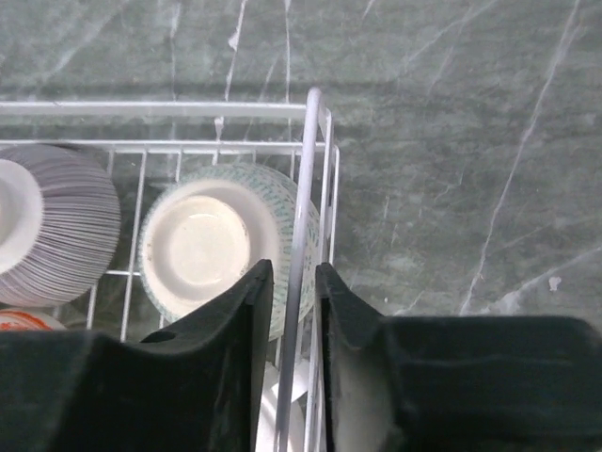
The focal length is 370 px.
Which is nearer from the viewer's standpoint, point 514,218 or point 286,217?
point 286,217

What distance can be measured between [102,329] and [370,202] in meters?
0.233

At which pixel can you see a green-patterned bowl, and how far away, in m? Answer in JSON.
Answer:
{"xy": [202, 245], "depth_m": 0.182}

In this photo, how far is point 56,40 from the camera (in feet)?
1.090

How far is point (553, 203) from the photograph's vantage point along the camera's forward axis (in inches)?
10.22

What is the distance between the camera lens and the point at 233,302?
0.320 ft

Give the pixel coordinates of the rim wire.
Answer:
[303,188]

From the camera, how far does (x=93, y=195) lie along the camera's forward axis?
234 mm

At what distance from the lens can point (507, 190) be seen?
0.265m

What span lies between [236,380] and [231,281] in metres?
0.095

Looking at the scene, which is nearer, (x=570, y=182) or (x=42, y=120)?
(x=570, y=182)

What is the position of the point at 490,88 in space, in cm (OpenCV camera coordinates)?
(13.7, -10.1, 27.6)

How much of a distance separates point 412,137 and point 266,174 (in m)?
0.132

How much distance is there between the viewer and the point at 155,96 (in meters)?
0.312

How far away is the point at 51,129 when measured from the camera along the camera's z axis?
1.054 feet

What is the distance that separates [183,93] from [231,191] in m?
0.165

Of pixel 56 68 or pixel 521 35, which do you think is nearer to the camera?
pixel 521 35

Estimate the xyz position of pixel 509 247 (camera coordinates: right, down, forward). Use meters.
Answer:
(0.142, 0.017, 0.260)

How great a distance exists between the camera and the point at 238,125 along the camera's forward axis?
0.298m
